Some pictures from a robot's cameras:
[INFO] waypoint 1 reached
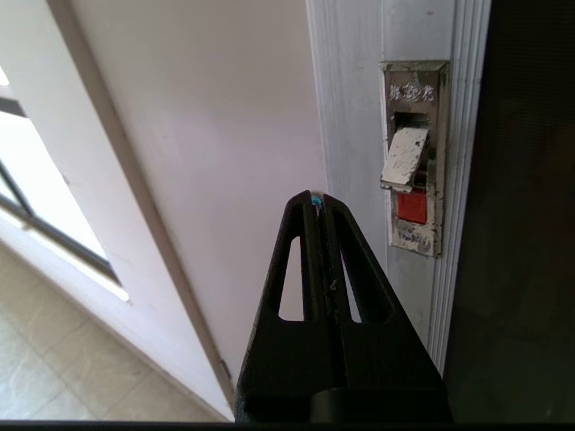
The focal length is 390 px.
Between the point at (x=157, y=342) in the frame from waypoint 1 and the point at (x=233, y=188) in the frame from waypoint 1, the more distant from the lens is the point at (x=157, y=342) in the frame from waypoint 1.
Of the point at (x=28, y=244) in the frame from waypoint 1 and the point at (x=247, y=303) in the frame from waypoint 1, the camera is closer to the point at (x=247, y=303) in the frame from waypoint 1.
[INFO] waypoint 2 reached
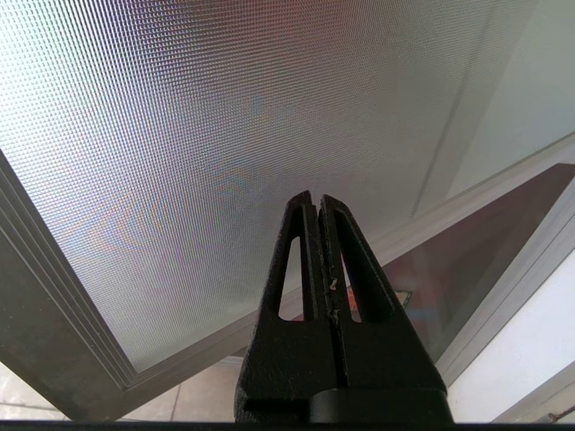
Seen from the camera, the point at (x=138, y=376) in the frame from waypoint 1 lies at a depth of 1774 mm.
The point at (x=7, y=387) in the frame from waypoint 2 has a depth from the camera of 1109 mm.
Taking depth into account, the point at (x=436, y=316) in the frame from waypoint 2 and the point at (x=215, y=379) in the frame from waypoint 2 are 662 mm apart.
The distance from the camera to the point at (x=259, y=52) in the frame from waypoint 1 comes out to 458 mm.
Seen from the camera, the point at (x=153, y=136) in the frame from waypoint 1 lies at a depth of 729 mm.
